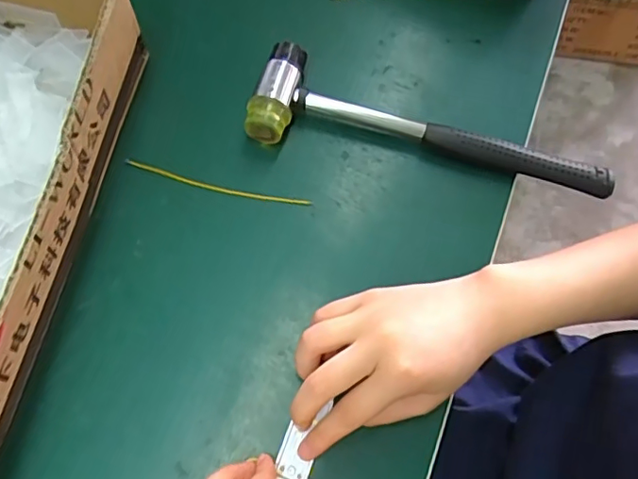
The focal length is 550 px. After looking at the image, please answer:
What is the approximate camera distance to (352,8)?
1.408 ft

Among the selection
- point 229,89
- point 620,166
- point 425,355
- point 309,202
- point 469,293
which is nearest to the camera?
point 425,355

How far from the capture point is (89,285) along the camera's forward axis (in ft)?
1.137

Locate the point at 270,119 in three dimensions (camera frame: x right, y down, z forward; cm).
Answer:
(-3.2, -8.0, 36.4)

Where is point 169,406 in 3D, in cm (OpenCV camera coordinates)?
(-8.8, 9.9, 32.3)

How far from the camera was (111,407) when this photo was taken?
32.0 cm

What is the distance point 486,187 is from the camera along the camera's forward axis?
1.256 feet

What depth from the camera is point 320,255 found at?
1.185ft

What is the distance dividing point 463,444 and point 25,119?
391 mm

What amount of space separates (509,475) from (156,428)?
0.259m

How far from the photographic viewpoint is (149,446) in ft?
1.030

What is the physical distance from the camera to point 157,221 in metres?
0.361

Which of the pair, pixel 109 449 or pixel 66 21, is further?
pixel 66 21

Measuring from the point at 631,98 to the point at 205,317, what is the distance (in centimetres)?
132.3

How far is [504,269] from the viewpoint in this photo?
331 mm

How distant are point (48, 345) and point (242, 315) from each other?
0.118 metres

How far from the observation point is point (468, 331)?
300 mm

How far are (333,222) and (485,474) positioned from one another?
0.231 metres

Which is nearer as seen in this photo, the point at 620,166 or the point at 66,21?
the point at 66,21

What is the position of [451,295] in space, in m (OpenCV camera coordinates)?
(0.078, 0.033, 0.320)

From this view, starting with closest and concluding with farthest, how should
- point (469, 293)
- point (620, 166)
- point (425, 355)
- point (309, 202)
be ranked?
point (425, 355) < point (469, 293) < point (309, 202) < point (620, 166)

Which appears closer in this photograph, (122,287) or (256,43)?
(122,287)

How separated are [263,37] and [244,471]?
0.314 metres
